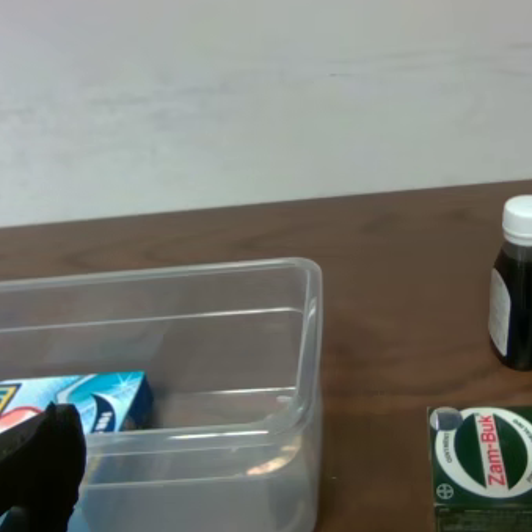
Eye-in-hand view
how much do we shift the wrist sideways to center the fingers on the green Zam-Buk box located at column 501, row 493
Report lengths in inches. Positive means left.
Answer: -3.1
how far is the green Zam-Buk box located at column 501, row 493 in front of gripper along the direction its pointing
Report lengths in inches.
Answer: 4.0
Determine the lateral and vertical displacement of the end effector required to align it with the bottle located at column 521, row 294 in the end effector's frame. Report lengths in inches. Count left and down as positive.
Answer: -4.4, 2.9
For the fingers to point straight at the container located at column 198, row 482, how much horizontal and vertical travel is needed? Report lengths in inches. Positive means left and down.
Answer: 2.2, 3.7
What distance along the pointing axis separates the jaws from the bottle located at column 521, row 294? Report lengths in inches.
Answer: 8.0
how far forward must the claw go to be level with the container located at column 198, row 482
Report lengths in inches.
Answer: 3.0
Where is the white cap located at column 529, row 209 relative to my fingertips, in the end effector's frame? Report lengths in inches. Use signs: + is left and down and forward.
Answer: -4.3, 0.8, 8.1
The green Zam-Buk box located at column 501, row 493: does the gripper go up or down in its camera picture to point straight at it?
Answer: down
